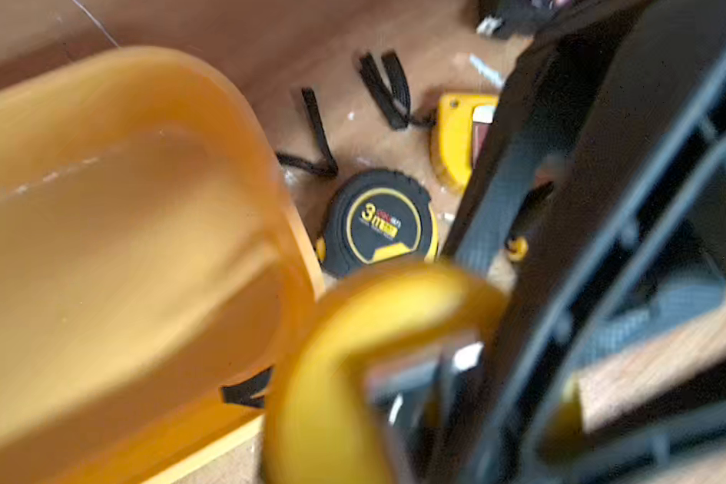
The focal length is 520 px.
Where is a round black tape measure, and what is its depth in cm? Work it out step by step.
Pixel: (379, 215)
Edge pixels: (324, 230), (430, 207)
Span in the image = √((430 - 324)² + (230 - 207)²) = 108 px
True span ≈ 5.7 cm
Distance from the camera = focal length × true span / span in the image = 520 × 5.7 / 108 = 27.4 cm
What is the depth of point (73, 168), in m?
0.28
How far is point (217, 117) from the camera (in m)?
0.26
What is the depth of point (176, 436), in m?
0.26
